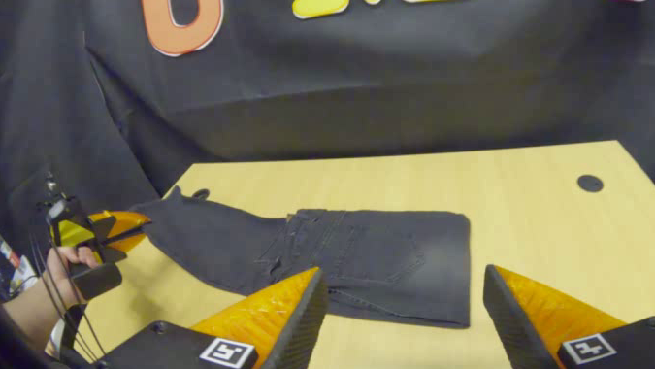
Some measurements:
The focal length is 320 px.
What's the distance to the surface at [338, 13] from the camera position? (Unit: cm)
49.0 cm
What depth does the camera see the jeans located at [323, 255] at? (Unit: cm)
46.3 cm
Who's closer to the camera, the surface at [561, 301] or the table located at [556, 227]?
The surface at [561, 301]
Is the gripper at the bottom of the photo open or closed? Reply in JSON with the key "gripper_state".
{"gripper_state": "open"}
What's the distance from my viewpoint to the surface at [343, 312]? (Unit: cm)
39.7 cm
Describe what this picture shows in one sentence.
A dark pair of jeans lies partly folded on a light wooden table in front of a black cloth backdrop, with orange and black gripper jaws in the foreground and a hand holding another gripper at the left.
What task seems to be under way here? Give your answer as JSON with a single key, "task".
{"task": "folding a pair of dark jeans on a table"}
